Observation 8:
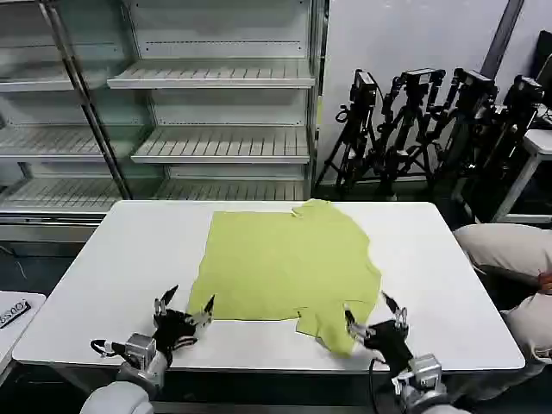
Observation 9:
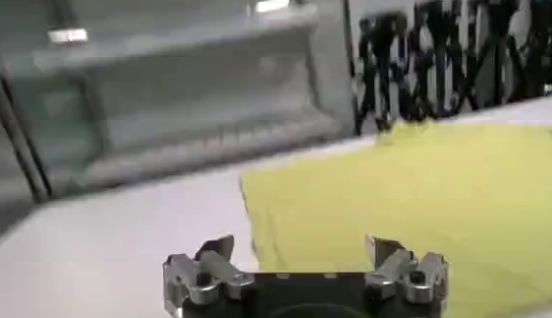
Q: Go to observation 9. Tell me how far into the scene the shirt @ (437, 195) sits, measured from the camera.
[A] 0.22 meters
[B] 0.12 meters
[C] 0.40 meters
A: [C]
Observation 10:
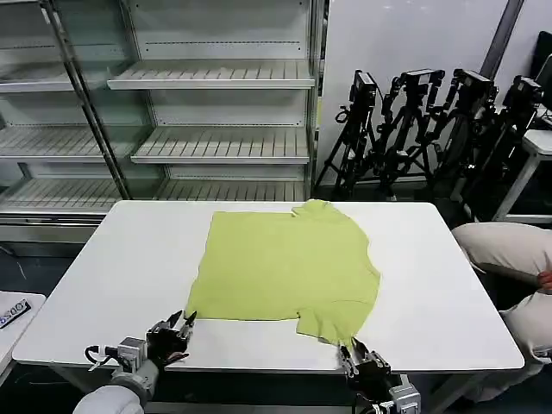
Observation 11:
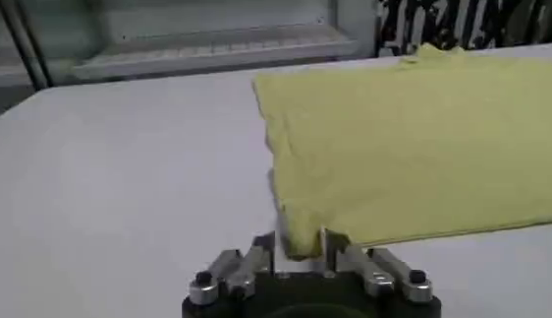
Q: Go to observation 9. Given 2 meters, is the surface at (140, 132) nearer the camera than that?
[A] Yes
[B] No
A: [A]
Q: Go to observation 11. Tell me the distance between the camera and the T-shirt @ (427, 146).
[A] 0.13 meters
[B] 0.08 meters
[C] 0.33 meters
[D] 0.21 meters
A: [C]
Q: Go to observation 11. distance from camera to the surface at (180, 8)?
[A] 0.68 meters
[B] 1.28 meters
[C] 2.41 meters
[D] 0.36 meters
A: [B]
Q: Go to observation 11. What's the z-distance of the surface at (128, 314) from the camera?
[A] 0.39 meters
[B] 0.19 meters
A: [B]
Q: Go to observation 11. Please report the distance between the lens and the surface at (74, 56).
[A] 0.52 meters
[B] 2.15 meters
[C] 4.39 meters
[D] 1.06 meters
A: [D]
